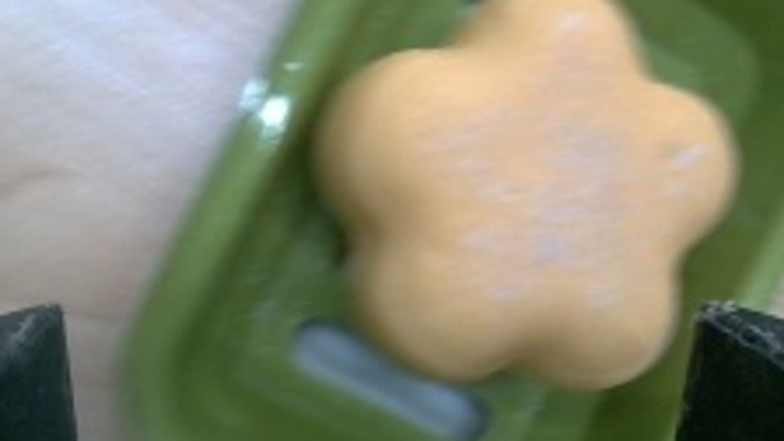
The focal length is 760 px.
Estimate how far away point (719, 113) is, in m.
0.150
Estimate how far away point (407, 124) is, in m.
0.109
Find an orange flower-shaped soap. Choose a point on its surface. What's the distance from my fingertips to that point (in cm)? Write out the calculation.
Where the fingertips would meet: pixel (394, 365), depth ≈ 11.2 cm
Orange flower-shaped soap: pixel (530, 187), depth ≈ 11.1 cm
Ahead = object depth − fingertip depth = 11.1 − 11.2 = -0.1 cm
Right of the fingertips ≈ 2.0 cm
Down from the fingertips ≈ -2.6 cm
Straight-line distance = √(ahead² + right² + down²) = √((-0.1)² + 2.0² + (-2.6)²) = 3.3 cm
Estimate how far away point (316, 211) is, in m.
0.141
